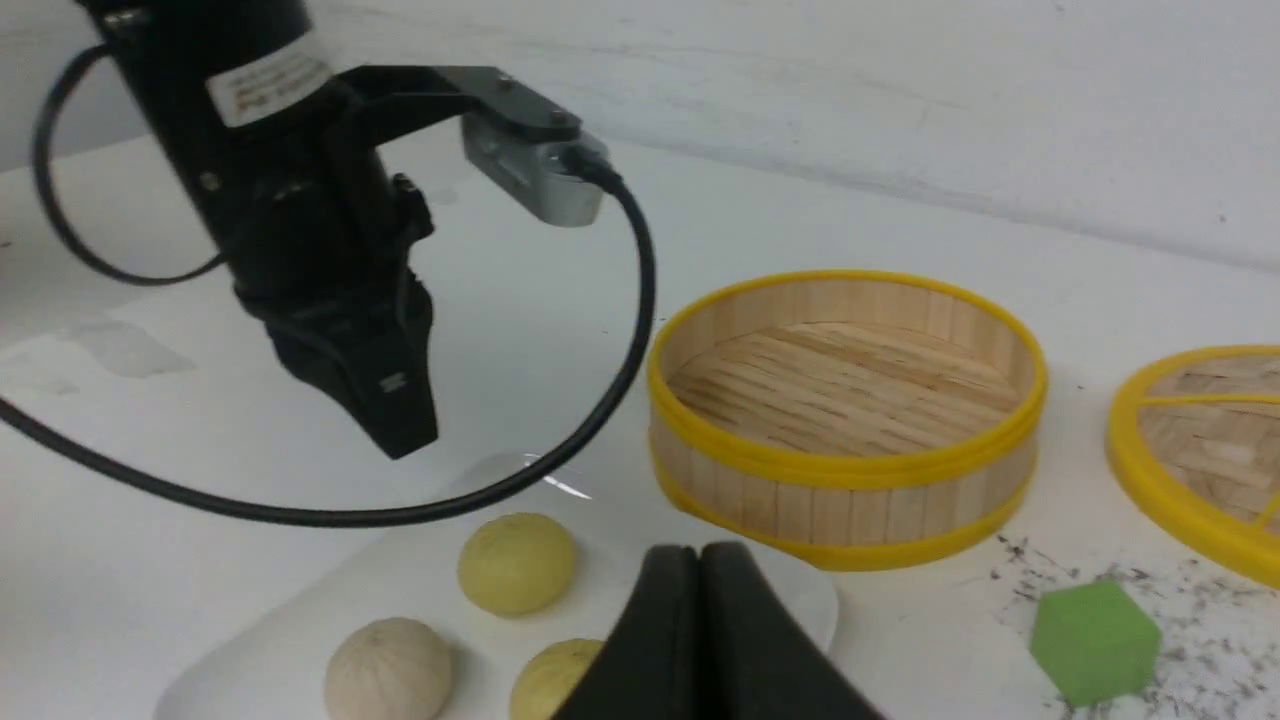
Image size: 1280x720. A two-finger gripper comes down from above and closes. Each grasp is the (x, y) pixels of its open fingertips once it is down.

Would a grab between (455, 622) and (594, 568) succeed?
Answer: Yes

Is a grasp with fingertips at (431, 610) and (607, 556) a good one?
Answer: Yes

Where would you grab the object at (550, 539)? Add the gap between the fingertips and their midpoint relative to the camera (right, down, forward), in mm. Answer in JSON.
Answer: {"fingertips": [[443, 606], [599, 568]], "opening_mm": 77, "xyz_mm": [-67, 103, 443]}

